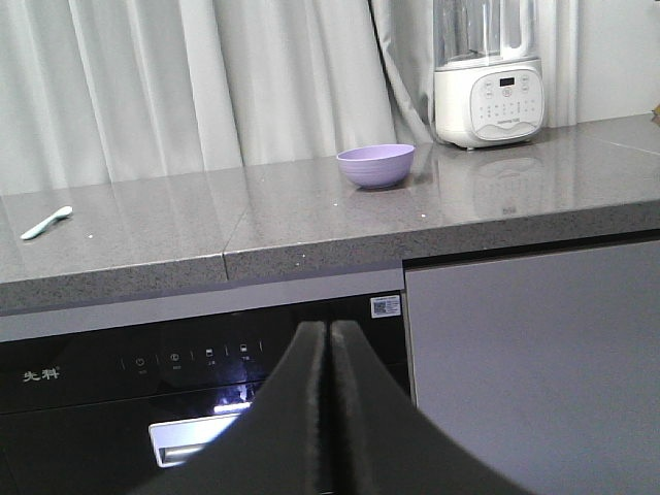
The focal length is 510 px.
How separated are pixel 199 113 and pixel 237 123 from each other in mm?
91

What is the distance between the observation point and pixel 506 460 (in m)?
0.784

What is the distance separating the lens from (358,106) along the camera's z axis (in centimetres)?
124.4

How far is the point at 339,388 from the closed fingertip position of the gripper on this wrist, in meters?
0.027

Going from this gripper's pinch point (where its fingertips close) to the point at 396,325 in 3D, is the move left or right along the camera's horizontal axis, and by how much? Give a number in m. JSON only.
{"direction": "right", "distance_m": 0.091}

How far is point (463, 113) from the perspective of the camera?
105.3 centimetres

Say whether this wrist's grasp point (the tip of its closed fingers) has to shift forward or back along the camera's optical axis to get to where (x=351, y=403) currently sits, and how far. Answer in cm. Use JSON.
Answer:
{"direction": "back", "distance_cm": 3.7}

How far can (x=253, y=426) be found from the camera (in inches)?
2.95

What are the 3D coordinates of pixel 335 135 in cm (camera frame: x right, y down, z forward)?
(1.3, -23.2, 126.7)

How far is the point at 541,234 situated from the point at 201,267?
43.3 centimetres

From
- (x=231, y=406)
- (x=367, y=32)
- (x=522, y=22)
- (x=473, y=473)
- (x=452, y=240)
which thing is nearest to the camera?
(x=473, y=473)

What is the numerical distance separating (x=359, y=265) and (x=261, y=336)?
0.169 meters

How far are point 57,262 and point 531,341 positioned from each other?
0.659 metres

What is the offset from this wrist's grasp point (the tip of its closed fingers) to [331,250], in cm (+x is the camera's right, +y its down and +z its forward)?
(0.2, -0.4, 53.5)

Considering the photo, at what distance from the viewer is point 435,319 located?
70.6 cm

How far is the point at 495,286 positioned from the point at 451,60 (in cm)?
66.0

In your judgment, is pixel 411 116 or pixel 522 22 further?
pixel 411 116

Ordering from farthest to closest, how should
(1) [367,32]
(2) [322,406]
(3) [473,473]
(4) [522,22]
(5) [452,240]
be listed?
(1) [367,32], (4) [522,22], (5) [452,240], (2) [322,406], (3) [473,473]

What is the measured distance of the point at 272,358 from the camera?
2.367 feet

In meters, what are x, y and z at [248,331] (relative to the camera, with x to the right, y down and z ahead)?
(-0.112, 0.139, 0.706)

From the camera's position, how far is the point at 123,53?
119.6 centimetres

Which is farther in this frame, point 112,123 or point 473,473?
point 112,123

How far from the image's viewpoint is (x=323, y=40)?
1.214 m

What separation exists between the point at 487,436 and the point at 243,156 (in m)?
0.830

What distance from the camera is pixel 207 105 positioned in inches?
47.96

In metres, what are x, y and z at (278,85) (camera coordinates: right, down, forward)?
(-0.121, -0.344, 1.226)

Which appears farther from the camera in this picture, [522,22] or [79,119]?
[79,119]
